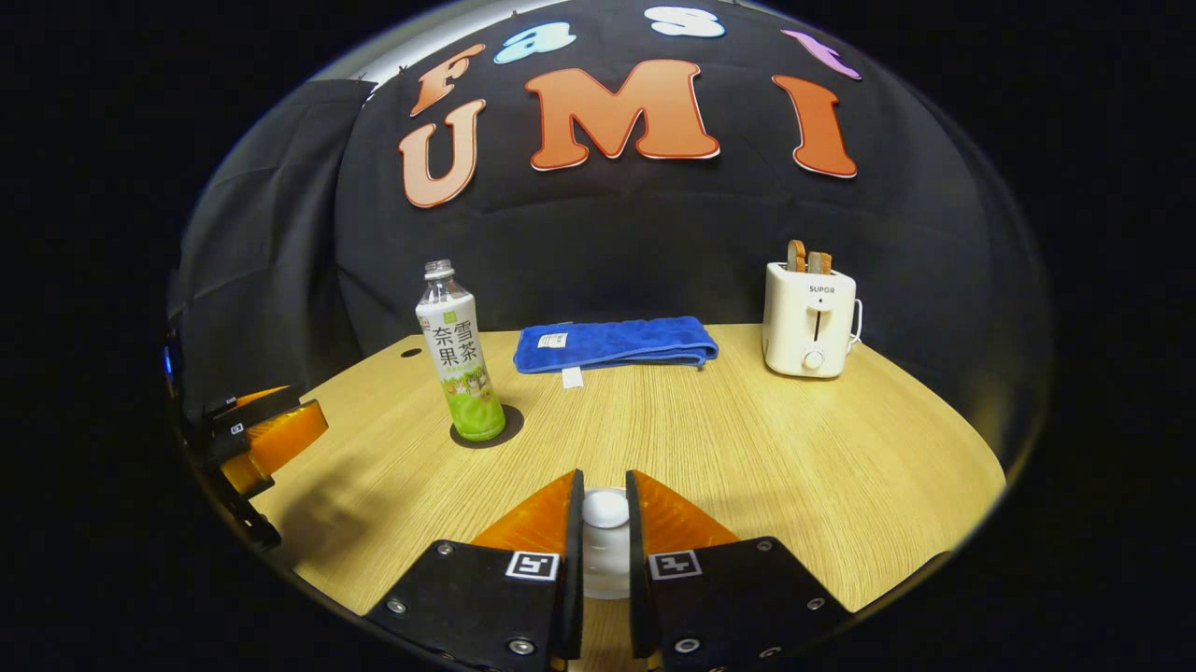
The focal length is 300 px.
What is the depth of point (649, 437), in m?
0.296
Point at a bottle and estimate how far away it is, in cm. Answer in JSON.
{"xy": [461, 359], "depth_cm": 27.5}
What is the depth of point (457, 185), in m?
0.549
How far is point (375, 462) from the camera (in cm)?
24.5
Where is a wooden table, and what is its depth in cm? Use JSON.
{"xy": [766, 448], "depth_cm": 24.4}
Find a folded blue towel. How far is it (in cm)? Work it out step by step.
Pixel: (616, 343)
Endpoints: (517, 348), (714, 340)
Size in pixels = √((714 − 517)² + (348 − 340)²) = 197 px
Physical size ≈ 36.5 cm
Depth = focal length × physical size / size in pixels = 300 × 36.5 / 197 = 55.6 cm
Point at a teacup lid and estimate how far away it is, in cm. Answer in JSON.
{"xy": [605, 511], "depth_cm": 11.7}
